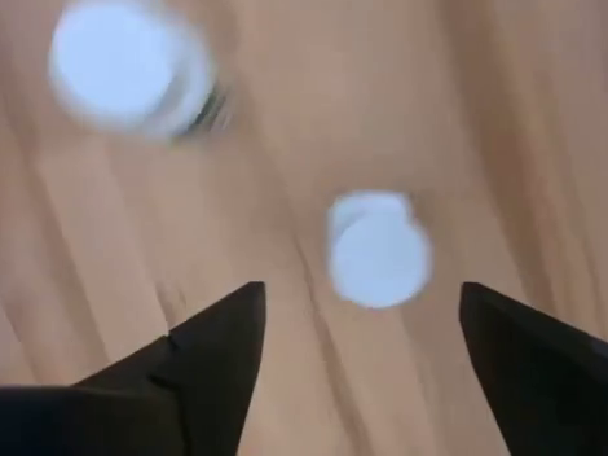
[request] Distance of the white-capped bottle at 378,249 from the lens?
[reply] Looks like 0.167 meters.
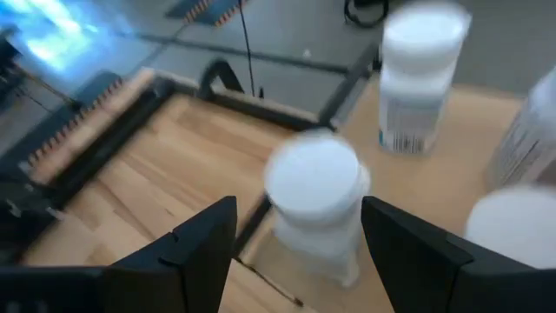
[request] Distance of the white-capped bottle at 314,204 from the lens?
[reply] Looks like 0.108 meters.
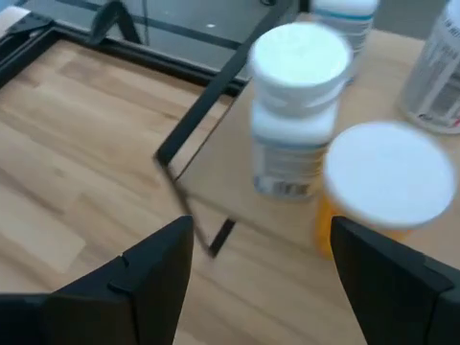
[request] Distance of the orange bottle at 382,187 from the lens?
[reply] Looks like 0.110 meters.
